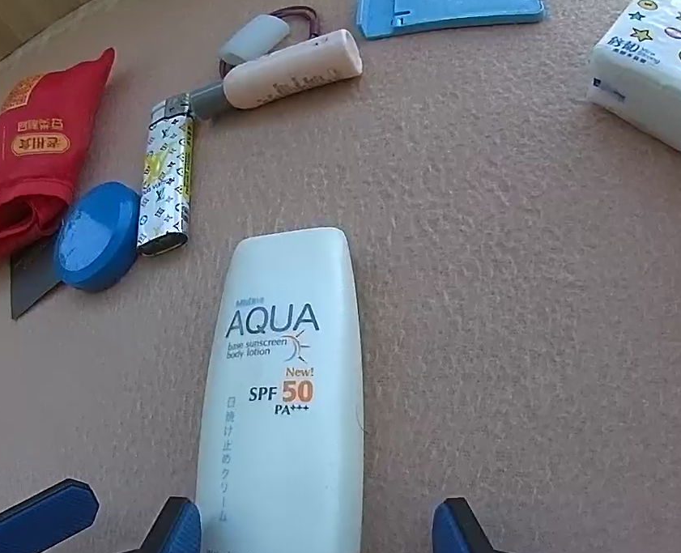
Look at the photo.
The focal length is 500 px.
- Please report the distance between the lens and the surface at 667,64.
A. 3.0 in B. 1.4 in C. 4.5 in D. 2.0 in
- C
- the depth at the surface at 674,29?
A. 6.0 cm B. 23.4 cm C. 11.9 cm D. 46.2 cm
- C
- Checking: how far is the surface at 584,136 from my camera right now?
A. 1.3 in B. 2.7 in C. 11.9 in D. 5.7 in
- D
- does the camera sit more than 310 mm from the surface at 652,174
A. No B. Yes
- A
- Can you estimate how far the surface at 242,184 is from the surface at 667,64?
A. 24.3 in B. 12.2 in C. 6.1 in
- C
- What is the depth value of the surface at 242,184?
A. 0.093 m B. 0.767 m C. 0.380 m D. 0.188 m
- D
